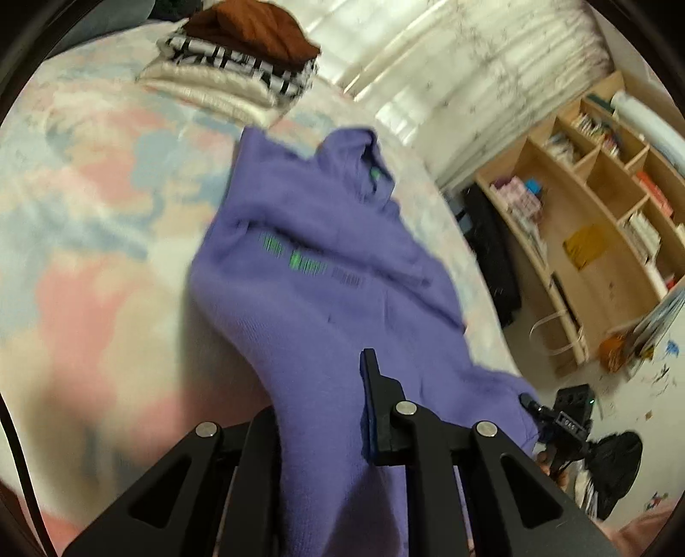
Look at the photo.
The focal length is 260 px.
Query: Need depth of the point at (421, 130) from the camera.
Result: 134.0 centimetres.
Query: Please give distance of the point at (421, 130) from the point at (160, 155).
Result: 155.3 centimetres.
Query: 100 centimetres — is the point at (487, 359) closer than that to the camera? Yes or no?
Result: Yes.
